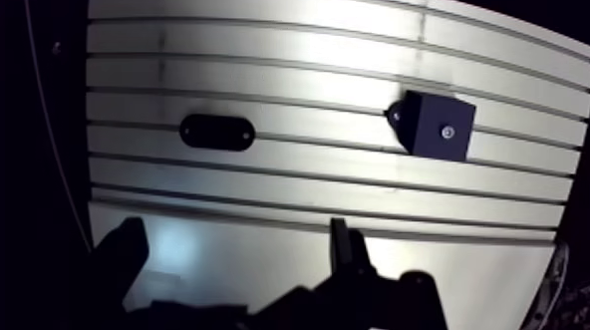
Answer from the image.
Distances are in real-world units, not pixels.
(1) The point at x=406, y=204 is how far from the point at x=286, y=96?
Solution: 9.2 inches
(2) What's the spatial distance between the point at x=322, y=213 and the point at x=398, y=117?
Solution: 6.9 inches
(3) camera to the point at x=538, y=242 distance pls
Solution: 22.2 inches
